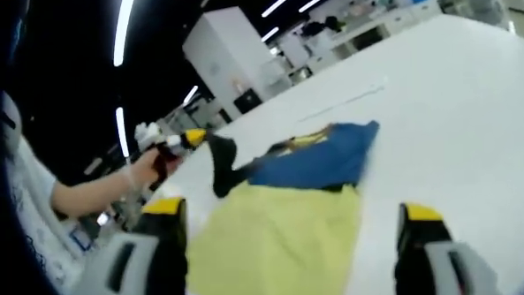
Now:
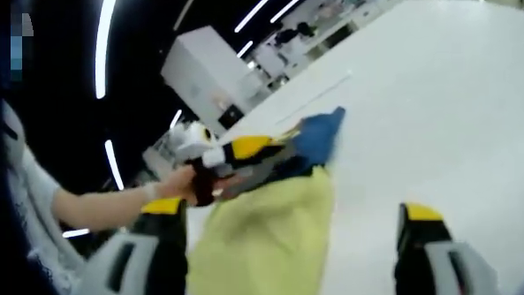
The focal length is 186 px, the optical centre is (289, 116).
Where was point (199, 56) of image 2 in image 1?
[223, 36]
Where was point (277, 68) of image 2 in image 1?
[300, 59]
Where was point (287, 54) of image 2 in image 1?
[313, 46]
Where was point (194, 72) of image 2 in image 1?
[216, 51]
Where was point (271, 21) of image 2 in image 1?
[300, 11]
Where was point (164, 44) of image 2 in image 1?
[189, 19]
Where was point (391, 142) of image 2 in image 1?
[426, 173]
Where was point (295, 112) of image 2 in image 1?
[321, 113]
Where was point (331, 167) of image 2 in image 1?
[363, 187]
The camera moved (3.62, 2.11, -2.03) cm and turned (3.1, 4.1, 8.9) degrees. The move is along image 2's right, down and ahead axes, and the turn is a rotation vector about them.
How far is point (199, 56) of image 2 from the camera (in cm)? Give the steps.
Same point in image 1: (223, 36)
Lens distortion: too large to triangulate
Depth by eye ≈ 277.2 cm
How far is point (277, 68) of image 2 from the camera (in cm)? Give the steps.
Same point in image 1: (300, 59)
Lens distortion: small
Without the rotation = (300, 59) rotated by (-3.1, -4.1, -8.9) degrees = (279, 70)
Parallax in x = 279 - 277 = 2 px, too small to triangulate
Depth by eye ≈ 262.5 cm
